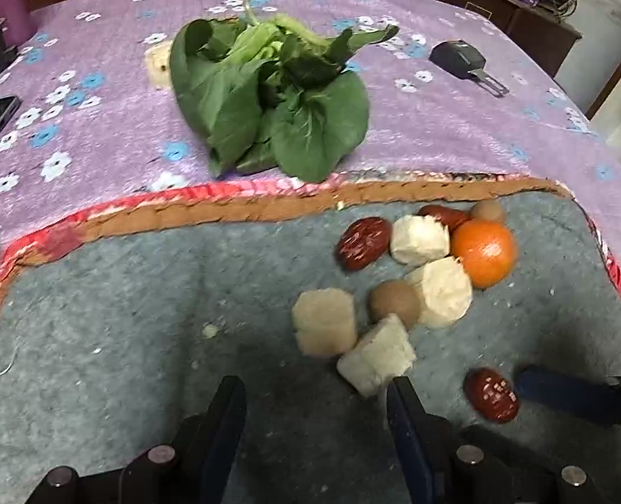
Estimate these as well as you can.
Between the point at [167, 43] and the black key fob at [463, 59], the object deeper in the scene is the black key fob at [463, 59].
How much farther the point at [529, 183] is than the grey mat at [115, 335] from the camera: 7.8 centimetres.
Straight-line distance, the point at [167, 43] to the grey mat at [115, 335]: 22.6 centimetres.
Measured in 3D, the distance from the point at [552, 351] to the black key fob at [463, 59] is 28.6 centimetres.
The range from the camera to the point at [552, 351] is 16.0 centimetres.
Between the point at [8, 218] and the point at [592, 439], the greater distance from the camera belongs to the point at [8, 218].
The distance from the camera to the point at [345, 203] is 18.2 centimetres.
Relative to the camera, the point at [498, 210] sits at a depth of 17.6 centimetres.
